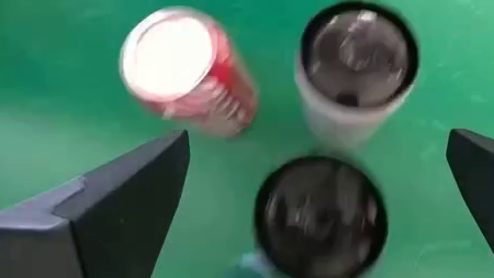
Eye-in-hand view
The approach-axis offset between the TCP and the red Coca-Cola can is nine centimetres.
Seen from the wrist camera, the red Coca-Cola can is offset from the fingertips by seven centimetres to the left.
